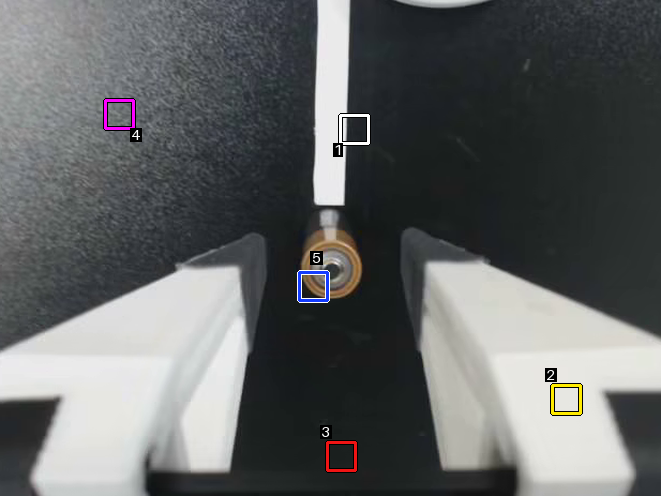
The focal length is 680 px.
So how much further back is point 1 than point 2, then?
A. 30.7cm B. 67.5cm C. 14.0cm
C. 14.0cm
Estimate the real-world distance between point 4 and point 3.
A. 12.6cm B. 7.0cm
A. 12.6cm
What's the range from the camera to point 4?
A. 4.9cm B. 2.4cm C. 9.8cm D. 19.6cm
D. 19.6cm
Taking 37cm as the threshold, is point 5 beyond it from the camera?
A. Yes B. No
B. No
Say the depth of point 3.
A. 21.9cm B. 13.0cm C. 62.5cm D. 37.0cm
A. 21.9cm
